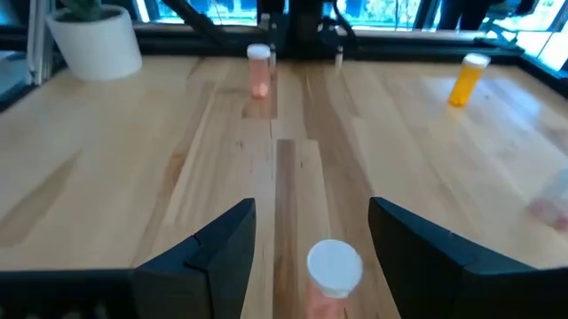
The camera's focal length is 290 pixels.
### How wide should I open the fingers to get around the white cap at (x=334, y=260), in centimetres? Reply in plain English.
The physical width of the white cap at (x=334, y=260) comes out to 2.6 cm.

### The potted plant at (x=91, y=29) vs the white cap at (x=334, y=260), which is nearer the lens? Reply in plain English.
Between the potted plant at (x=91, y=29) and the white cap at (x=334, y=260), the one more in the foreground is the white cap.

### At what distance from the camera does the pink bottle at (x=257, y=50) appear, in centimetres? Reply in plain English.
From where the picture was taken, the pink bottle at (x=257, y=50) is about 34.2 cm away.

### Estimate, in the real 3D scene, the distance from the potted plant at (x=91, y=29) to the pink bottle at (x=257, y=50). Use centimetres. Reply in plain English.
The distance separating the potted plant at (x=91, y=29) and the pink bottle at (x=257, y=50) is roughly 20.9 cm.

